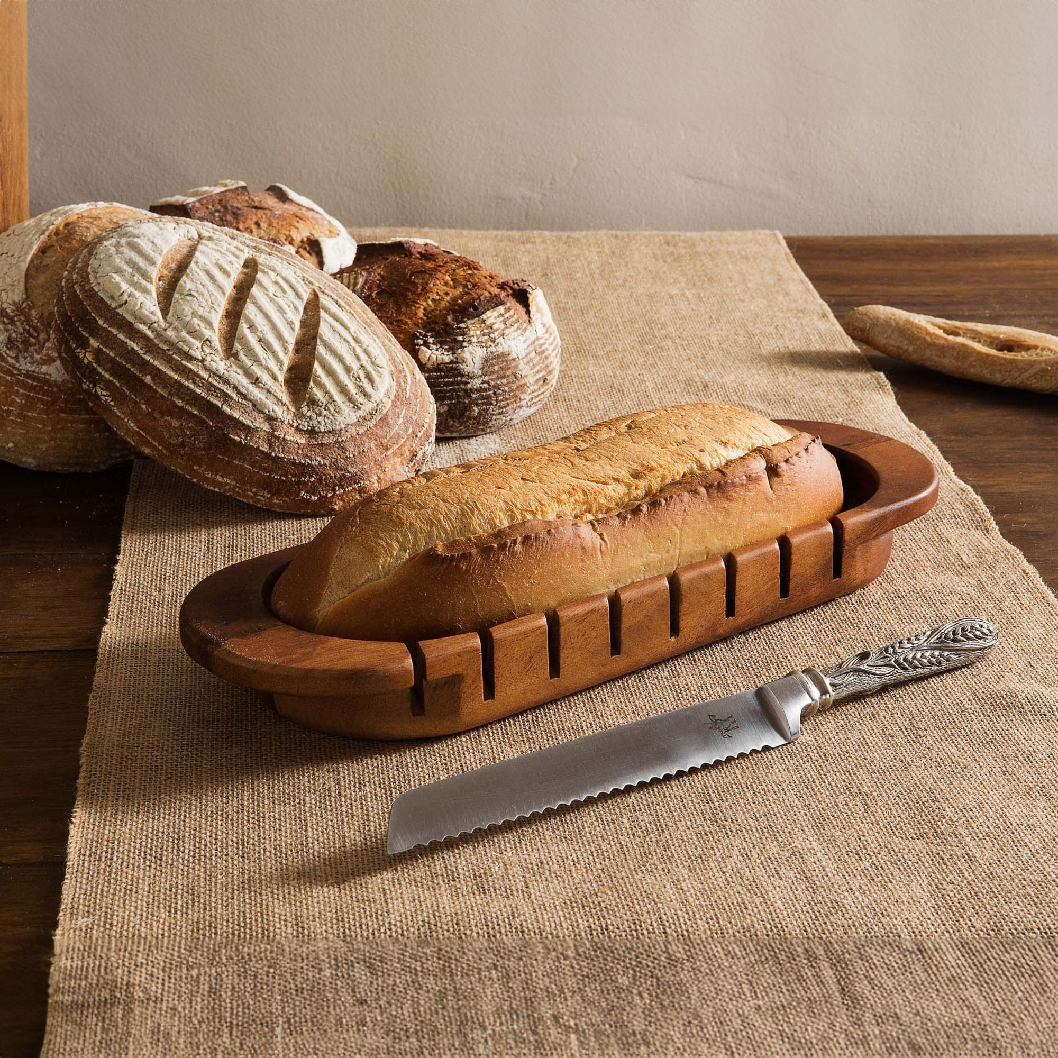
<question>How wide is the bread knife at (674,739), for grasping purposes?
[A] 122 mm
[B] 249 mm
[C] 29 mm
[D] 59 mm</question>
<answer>[C]</answer>
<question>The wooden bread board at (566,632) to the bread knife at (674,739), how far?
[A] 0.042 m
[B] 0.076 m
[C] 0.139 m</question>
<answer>[B]</answer>
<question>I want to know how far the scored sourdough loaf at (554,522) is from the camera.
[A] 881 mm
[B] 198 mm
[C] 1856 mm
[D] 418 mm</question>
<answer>[A]</answer>
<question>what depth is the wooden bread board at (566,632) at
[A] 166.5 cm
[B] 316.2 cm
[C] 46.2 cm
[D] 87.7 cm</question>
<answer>[D]</answer>
